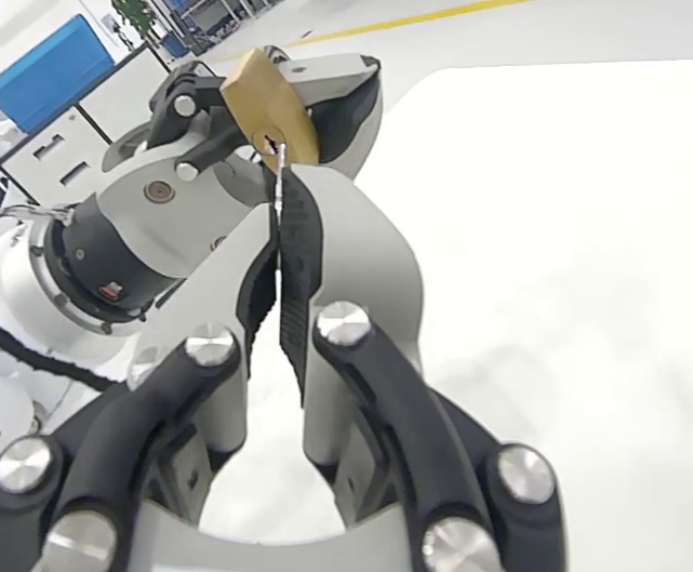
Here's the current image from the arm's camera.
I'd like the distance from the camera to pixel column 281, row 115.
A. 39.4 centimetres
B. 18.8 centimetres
B
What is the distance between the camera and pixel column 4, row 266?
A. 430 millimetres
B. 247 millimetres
B
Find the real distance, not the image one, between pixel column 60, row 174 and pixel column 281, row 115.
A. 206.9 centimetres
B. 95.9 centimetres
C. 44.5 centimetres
A
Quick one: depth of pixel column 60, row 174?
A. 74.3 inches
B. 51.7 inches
A
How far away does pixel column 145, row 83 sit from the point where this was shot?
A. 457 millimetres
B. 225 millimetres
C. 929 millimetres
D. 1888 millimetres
D
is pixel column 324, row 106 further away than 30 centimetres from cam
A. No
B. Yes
A
